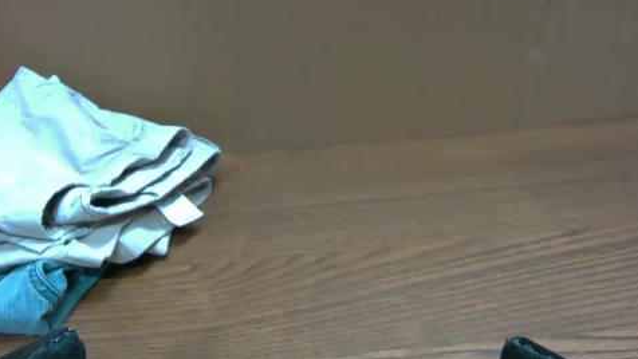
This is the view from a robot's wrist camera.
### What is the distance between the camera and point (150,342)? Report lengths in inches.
12.4

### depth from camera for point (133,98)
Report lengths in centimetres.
55.9

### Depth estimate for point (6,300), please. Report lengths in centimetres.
30.3

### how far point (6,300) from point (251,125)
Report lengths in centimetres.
36.5

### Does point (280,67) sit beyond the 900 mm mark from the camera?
No.

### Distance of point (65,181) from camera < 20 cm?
No.

